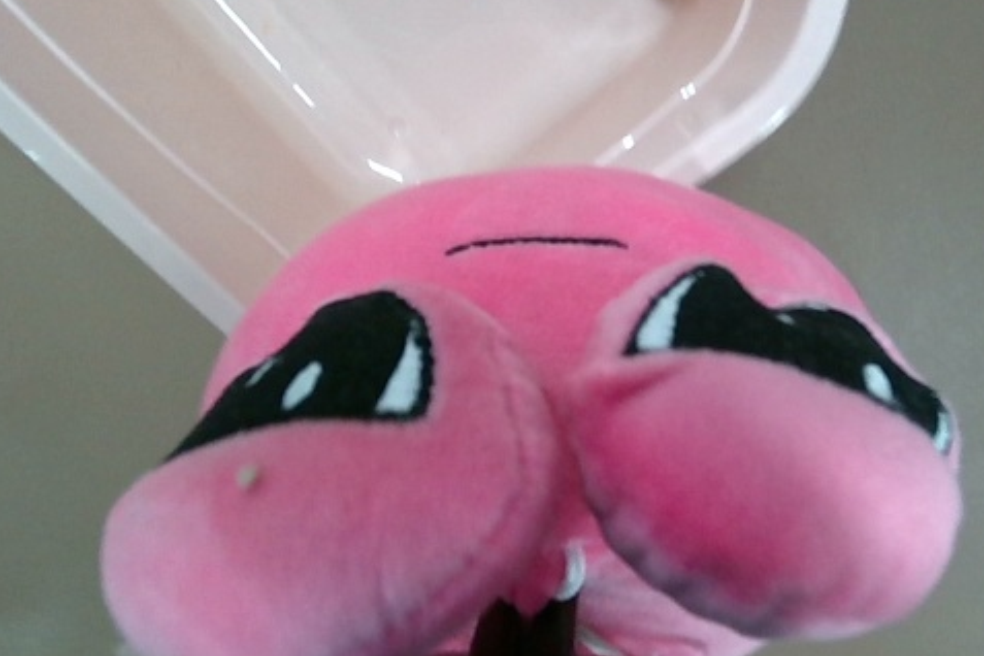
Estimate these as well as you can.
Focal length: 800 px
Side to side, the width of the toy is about 13.0 cm.
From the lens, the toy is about 14.5 cm away.
